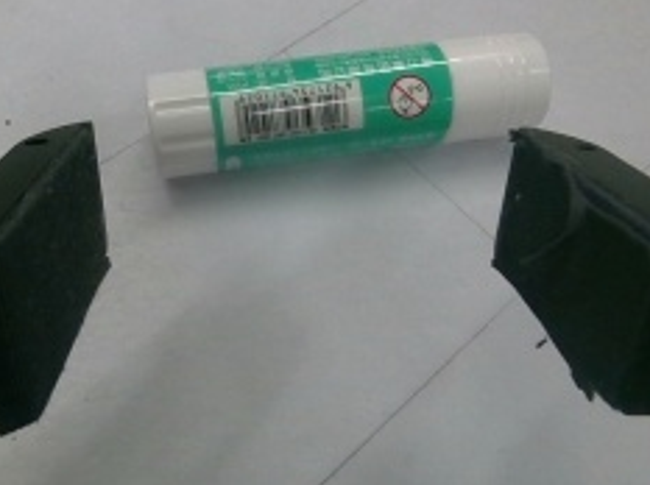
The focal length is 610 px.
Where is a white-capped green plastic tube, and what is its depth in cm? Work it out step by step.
Location: (277, 112)
Opposite edges: (153, 127), (549, 80)
Span in the image = √((549 − 153)² + (127 − 80)²) = 399 px
Real span ≈ 9.5 cm
Depth = focal length × real span / span in the image = 610 × 9.5 / 399 = 14.5 cm
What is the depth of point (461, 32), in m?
0.183
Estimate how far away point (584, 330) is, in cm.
8.7
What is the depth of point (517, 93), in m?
0.145
